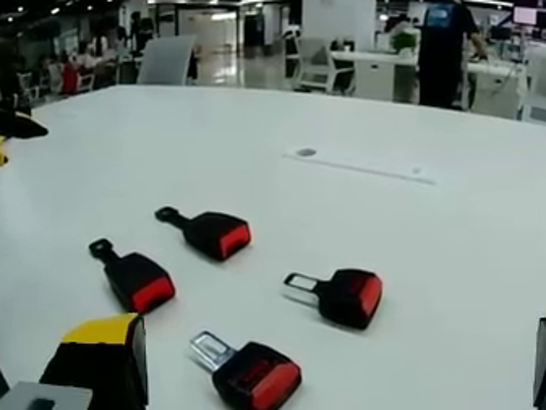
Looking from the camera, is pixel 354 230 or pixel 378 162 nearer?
pixel 354 230

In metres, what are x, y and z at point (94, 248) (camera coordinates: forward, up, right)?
(0.395, -0.059, -0.229)

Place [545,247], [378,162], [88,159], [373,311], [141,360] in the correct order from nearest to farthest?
[141,360]
[373,311]
[545,247]
[378,162]
[88,159]

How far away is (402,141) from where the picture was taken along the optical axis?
2.367 ft

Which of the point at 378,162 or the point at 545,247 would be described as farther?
the point at 378,162

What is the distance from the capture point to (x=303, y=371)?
0.243 meters

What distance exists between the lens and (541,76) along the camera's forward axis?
1.812m

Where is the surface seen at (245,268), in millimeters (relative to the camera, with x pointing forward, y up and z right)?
(367, -68, -31)

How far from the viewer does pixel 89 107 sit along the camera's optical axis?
1.413 m

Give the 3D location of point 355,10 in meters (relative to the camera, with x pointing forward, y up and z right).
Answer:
(4.485, 2.941, 1.176)

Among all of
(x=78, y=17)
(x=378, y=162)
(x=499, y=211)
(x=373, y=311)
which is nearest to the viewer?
(x=373, y=311)

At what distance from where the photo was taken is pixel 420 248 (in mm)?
369

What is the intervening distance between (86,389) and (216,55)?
6407mm

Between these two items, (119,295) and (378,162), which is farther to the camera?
(378,162)

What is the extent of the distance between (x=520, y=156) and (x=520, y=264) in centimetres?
43.6

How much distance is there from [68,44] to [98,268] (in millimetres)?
7414

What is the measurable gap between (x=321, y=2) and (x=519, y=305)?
18.099ft

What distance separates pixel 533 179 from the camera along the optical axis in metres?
0.507

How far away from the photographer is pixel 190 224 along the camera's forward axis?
0.408 metres

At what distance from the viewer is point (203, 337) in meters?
0.272

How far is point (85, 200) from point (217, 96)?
942 mm

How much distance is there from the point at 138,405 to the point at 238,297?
243 mm

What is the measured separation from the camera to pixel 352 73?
3.211 meters
